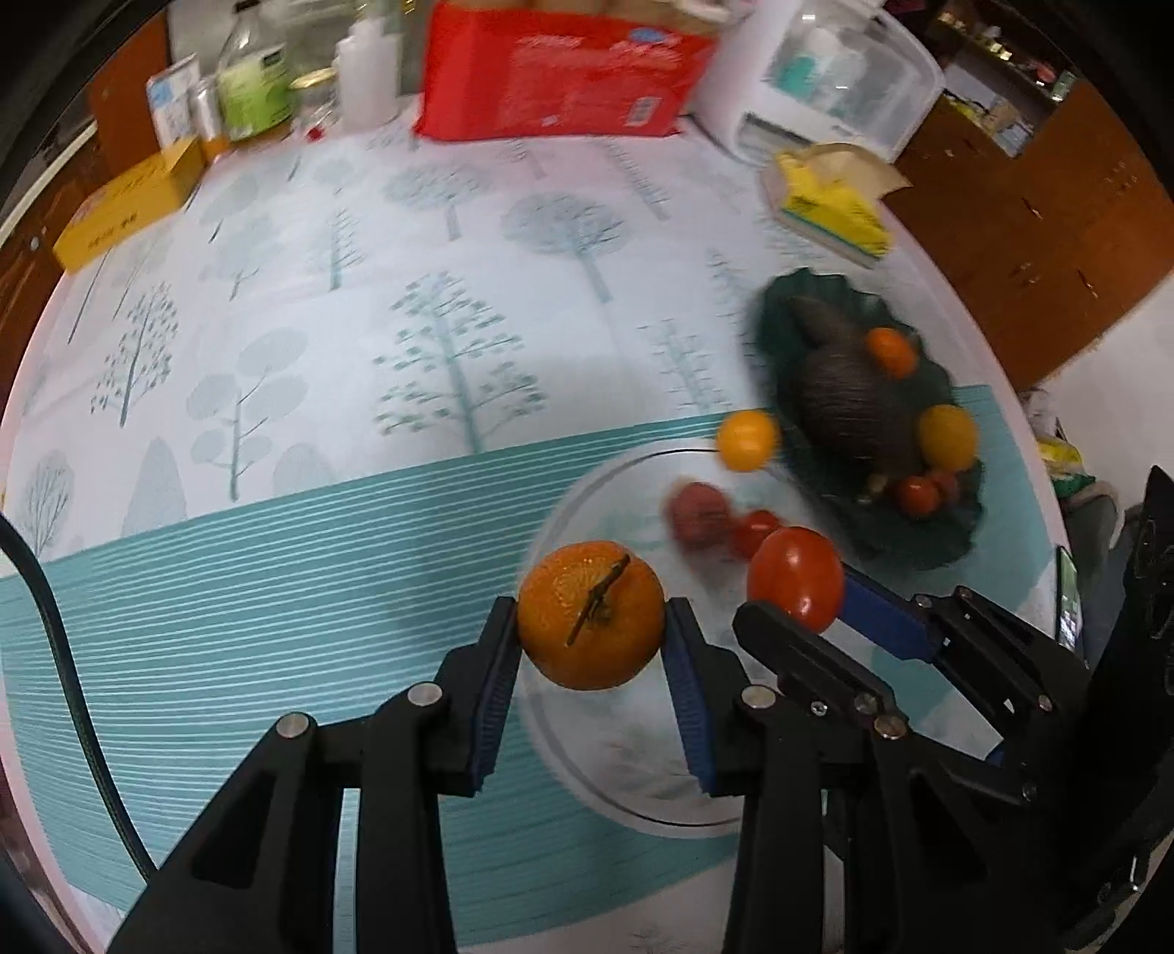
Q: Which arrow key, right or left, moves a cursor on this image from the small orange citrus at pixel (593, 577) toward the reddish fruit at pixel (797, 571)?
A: Right.
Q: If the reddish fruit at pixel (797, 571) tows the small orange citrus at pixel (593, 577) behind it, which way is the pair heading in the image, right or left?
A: Right.
